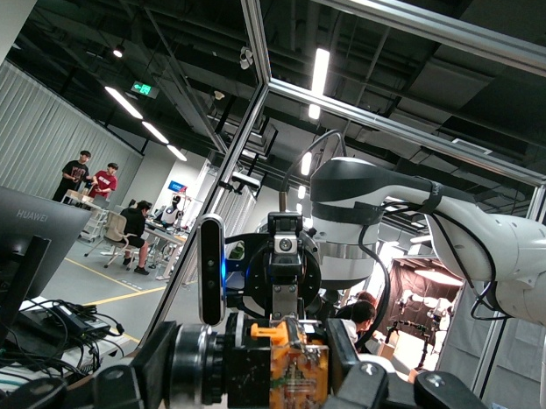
### In this picture, how far from the camera is the switch at (289,364)?
5.3 inches, roughly.

### The spot at (509,300) — depth?
The camera is 19.9 inches from the spot at (509,300).

### From this vantage point, how far off is the spot at (38,349)?
35.3 inches.

### Roughly how far is the switch at (289,364) from the spot at (509,300) in the actual scene?
Close to 20.3 inches.

